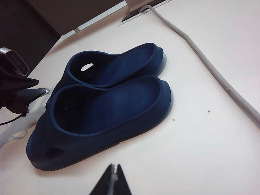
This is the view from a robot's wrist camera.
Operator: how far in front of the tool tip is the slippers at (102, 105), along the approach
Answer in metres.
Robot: 0.180 metres.
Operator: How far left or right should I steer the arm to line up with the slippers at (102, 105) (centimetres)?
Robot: 4.3 centimetres left.
